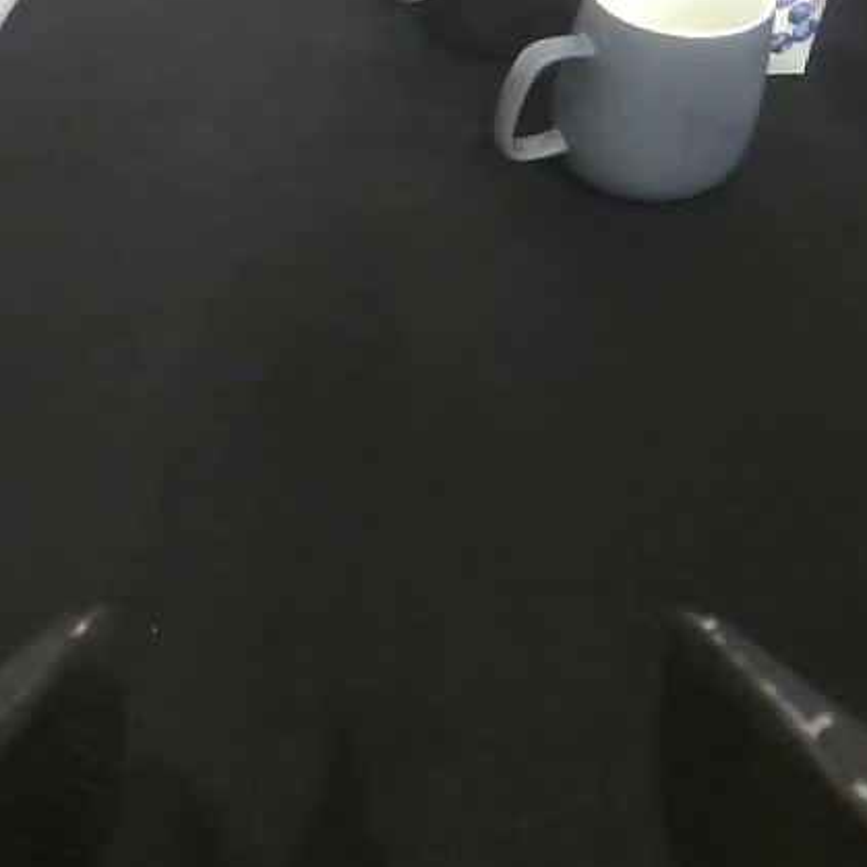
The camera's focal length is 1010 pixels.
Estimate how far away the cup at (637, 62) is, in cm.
42.9
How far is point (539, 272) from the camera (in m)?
0.429
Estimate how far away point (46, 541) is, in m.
0.340
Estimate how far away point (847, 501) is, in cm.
35.0
